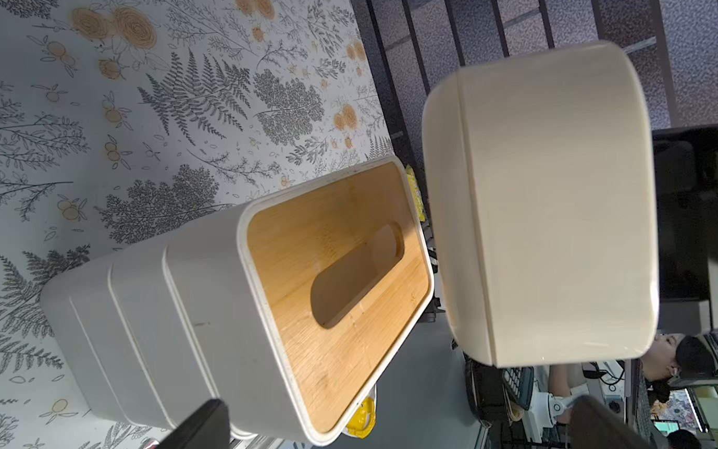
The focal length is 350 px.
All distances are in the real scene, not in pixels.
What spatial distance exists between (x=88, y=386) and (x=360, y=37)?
2.360 feet

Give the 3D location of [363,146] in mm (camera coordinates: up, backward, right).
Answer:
(147, -703, 13)

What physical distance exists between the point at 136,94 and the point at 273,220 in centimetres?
29.5

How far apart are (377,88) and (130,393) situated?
763mm

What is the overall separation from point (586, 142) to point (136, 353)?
0.858ft

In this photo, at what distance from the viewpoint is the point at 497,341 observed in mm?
122

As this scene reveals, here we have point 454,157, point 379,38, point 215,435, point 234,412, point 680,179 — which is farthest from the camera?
point 379,38

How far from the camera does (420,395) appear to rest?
2.352 ft

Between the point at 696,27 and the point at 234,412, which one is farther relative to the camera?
the point at 696,27

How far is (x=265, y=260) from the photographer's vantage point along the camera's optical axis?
171mm

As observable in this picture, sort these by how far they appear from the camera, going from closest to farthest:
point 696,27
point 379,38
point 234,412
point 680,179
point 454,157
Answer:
point 454,157
point 680,179
point 234,412
point 696,27
point 379,38

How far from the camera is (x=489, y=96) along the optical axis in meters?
0.110

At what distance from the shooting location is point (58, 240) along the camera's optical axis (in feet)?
1.022

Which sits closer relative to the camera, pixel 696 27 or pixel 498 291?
pixel 498 291

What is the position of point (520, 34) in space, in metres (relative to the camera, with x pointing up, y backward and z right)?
(0.358, -0.665, 0.327)

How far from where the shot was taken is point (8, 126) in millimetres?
298

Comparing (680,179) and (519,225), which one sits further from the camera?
(680,179)

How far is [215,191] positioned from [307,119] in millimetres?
213

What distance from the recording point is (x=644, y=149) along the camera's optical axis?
3.67 inches

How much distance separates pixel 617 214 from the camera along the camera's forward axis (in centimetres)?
9.8

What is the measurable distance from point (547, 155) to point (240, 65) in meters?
0.478

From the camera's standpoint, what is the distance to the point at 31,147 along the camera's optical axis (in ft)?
1.006

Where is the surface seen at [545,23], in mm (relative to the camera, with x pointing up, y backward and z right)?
(366, -637, 363)
